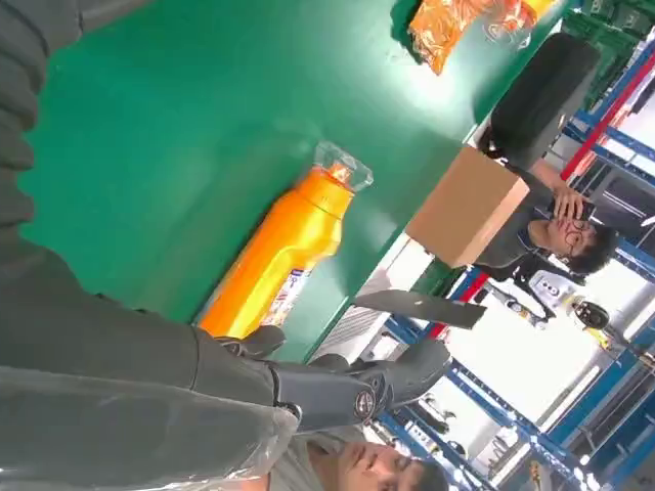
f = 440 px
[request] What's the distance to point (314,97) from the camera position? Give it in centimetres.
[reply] 37.6 cm
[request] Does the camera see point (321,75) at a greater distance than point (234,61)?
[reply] Yep
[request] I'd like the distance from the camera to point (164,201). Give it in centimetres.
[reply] 31.0 cm
